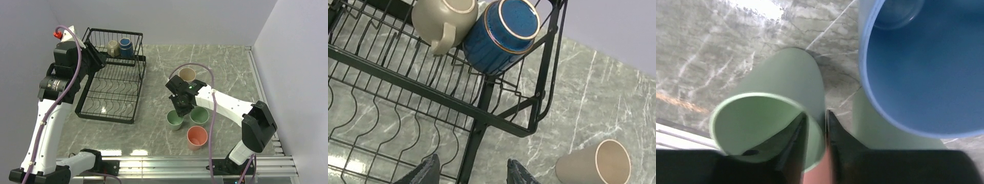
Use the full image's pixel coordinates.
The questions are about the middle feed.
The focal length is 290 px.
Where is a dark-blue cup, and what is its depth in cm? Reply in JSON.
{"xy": [504, 31], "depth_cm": 28.6}
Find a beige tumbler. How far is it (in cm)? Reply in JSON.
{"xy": [593, 165], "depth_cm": 50.2}
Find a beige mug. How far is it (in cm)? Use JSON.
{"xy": [443, 13], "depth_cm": 28.9}
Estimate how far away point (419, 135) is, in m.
0.501
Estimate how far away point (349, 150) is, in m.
0.447
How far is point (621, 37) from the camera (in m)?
0.701
